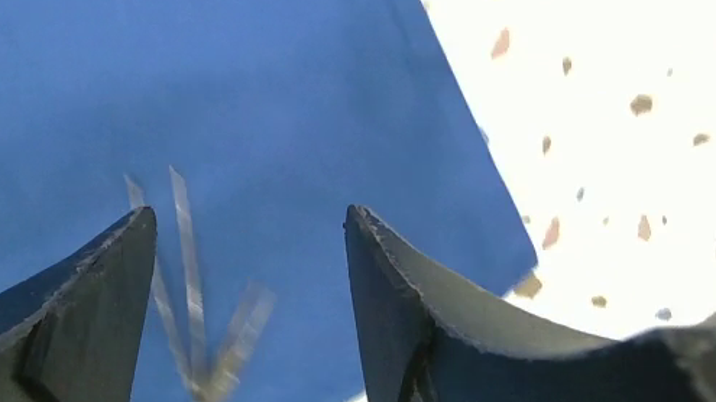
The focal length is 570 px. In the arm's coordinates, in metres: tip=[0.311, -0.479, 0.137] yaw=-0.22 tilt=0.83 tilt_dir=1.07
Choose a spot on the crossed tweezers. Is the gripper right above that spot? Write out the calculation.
Crossed tweezers: at (210, 383)
Going straight down, the gripper lands at: (188, 161)
Offset right in the image: about 0.009 m
Offset up in the image: about -0.107 m
Image right, in the arm's axes = (cos(yaw), sin(yaw)) = (cos(-0.22), sin(-0.22)) = (0.976, -0.218)
Image up, in the arm's axes = (-sin(yaw), cos(yaw)) = (0.218, 0.976)
Move = offset right * image right + offset up * image up = 0.009 * (0.976, -0.218) + (-0.107) * (0.218, 0.976) = (-0.015, -0.106) m
New position = tip + move = (0.311, -0.479) + (-0.015, -0.106) = (0.296, -0.585) m
Length of the move = sqrt((-0.015)^2 + (-0.106)^2) = 0.107 m
Lined up (within 0.02 m)? 0.107 >= 0.02, so no
